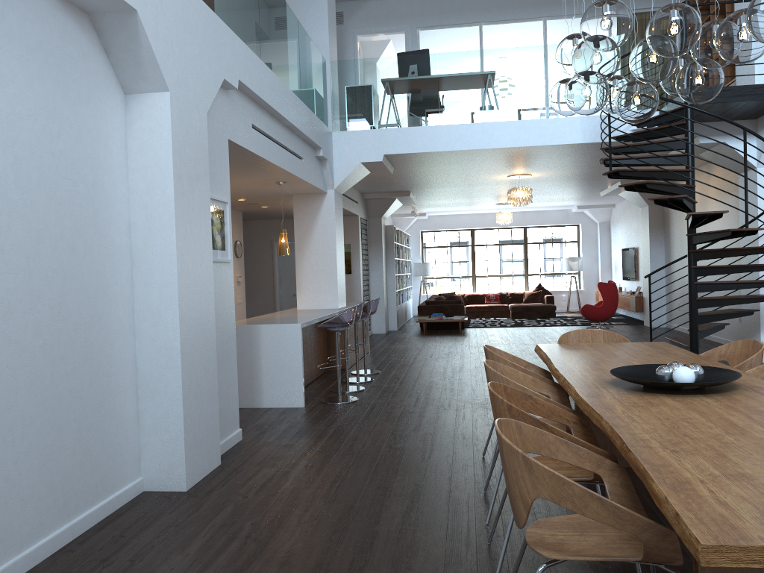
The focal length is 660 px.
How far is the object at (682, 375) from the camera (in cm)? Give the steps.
Edge pixels: (672, 374), (695, 374)
Physical span ≈ 11.1 cm
Span in pixels = 695 - 672 = 23 px
Distance from the camera = focal length · physical span / span in pixels = 660 · 11.1 / 23 = 318.5 cm
